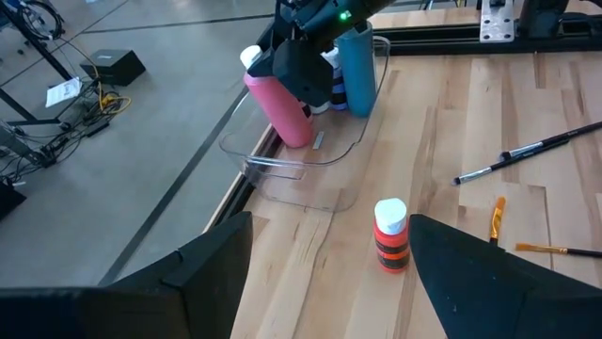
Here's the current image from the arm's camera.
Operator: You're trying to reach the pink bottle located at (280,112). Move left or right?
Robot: left
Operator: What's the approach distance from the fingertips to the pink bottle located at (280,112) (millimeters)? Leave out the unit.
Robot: 337
